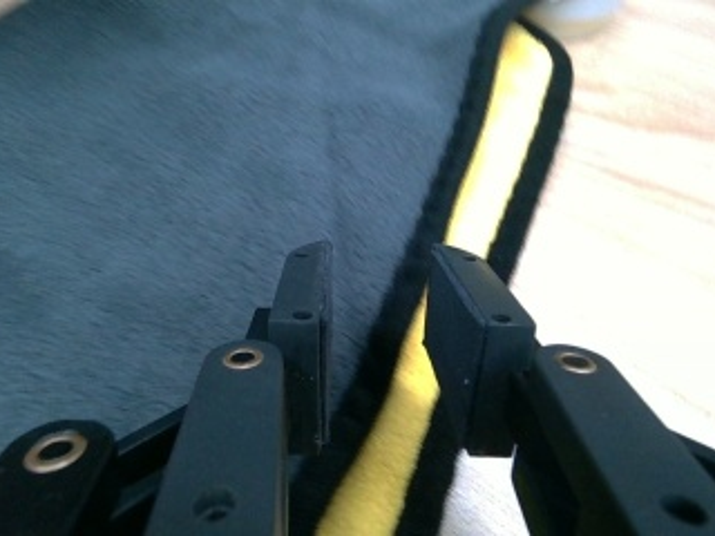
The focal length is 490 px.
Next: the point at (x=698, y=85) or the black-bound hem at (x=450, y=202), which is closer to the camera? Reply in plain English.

Looking at the point at (x=698, y=85) and the black-bound hem at (x=450, y=202), the camera sits closer to the black-bound hem at (x=450, y=202).

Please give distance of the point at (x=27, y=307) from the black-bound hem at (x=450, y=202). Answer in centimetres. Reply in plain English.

From the point at (x=27, y=307) to the black-bound hem at (x=450, y=202) it is 12 cm.

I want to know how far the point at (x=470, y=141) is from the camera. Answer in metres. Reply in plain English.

From the lens, the point at (x=470, y=141) is about 0.17 m away.

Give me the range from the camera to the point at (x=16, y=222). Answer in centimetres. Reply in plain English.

In this image, the depth of the point at (x=16, y=222) is roughly 14 cm.

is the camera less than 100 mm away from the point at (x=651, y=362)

No.

